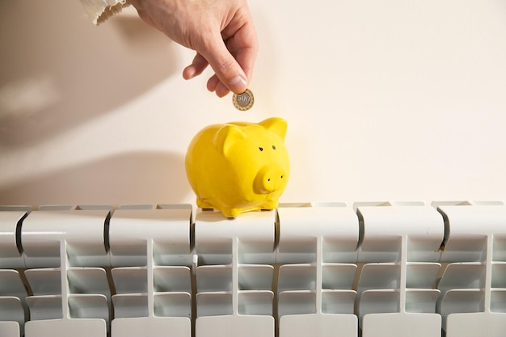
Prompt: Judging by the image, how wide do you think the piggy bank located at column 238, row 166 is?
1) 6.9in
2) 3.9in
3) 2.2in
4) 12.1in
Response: 2) 3.9in

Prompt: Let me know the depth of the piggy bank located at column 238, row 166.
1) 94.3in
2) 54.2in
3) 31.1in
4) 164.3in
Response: 3) 31.1in

